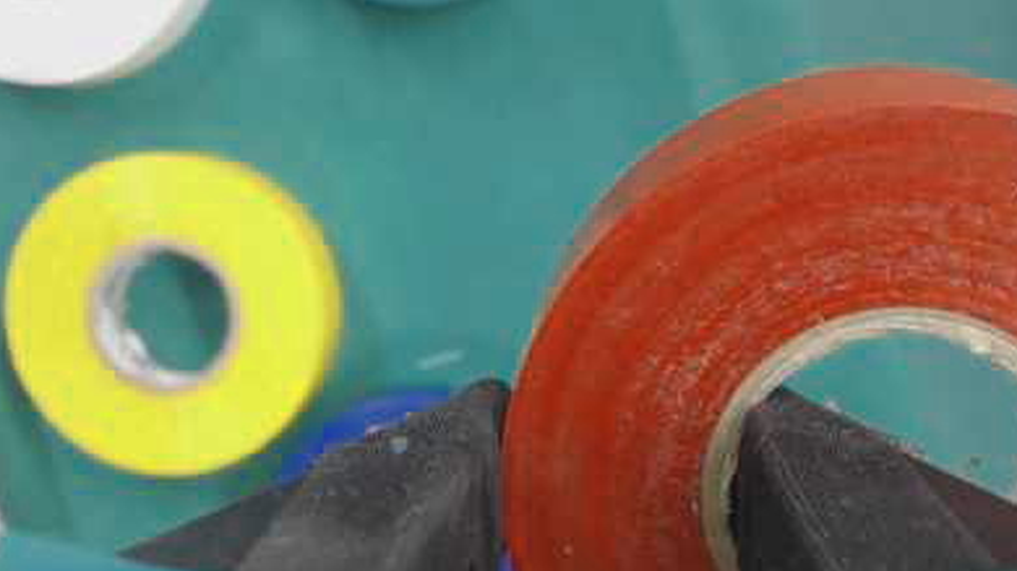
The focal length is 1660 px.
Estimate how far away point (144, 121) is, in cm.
40.2
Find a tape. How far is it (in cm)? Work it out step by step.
Pixel: (155, 421)
Edge pixels: (6, 315), (340, 315)
Apparent size = 340 - 6 = 334 px
True size ~ 7.8 cm
Depth = focal length * true size / apparent size = 1660 * 7.8 / 334 = 38.8 cm
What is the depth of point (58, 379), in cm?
39.2
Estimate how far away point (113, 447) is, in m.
0.393
